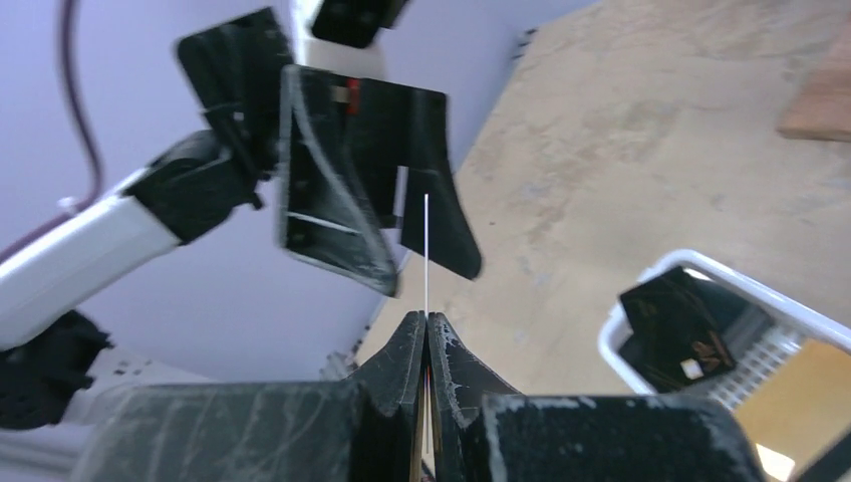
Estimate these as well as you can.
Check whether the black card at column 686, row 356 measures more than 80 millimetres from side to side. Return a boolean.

False

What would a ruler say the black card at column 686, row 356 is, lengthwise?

80 millimetres.

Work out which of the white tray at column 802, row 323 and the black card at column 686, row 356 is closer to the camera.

That's the white tray.

